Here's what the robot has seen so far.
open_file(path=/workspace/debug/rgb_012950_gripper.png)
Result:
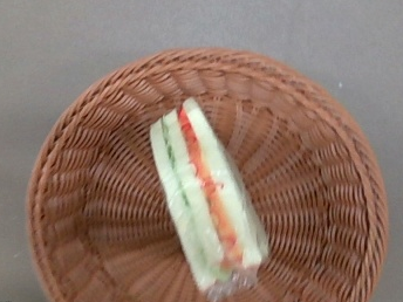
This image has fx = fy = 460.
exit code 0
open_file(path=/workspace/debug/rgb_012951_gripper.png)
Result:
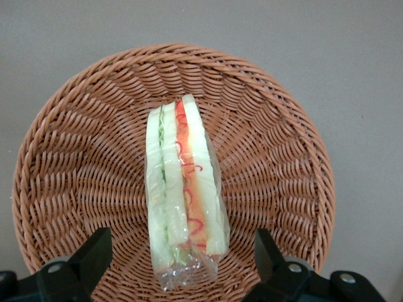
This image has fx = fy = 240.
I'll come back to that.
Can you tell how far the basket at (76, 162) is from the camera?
About 257 millimeters.
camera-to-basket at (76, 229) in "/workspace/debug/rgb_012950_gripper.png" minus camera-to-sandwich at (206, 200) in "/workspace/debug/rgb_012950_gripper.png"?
The gap is 94 millimeters.
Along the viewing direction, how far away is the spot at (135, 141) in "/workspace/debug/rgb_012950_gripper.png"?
I'd say 396 millimeters.
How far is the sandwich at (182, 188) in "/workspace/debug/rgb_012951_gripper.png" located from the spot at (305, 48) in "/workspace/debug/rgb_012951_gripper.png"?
Around 208 millimeters, point to point.
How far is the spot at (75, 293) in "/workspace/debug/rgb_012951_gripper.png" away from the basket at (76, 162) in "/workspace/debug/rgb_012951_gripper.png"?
I'd say 200 millimeters.
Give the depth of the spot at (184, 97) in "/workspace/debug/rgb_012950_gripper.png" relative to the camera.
Roughly 389 millimeters.
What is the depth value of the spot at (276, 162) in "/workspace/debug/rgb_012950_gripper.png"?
Roughly 392 millimeters from the viewpoint.
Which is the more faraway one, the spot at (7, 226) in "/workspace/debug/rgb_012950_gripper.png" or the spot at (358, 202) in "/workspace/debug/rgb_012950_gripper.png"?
It's the spot at (7, 226) in "/workspace/debug/rgb_012950_gripper.png".
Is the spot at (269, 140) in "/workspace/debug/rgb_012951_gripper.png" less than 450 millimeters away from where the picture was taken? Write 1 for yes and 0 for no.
1
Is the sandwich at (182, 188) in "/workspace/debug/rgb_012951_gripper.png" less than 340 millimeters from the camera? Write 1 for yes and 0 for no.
1
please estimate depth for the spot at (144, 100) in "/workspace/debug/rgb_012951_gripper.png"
It's about 251 millimeters away.
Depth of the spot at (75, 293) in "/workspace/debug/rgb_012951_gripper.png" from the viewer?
The spot at (75, 293) in "/workspace/debug/rgb_012951_gripper.png" sits about 84 millimeters away.
